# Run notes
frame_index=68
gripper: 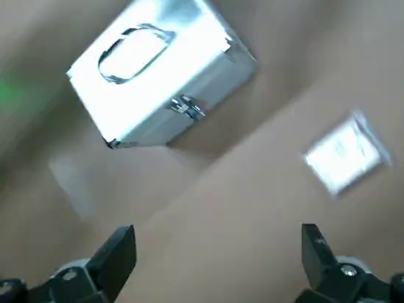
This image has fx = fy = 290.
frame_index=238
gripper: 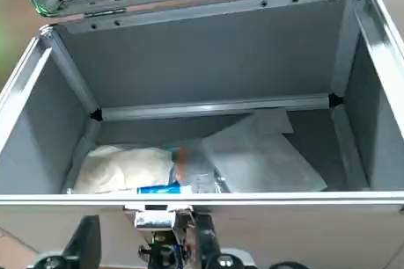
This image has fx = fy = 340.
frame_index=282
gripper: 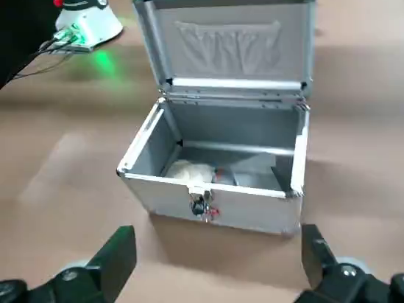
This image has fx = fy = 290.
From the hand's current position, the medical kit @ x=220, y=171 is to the left.
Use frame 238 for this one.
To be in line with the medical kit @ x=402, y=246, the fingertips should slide 4.7 inches right.
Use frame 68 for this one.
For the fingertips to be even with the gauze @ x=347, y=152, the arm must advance 11.9 inches.
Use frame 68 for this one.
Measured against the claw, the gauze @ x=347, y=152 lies right.
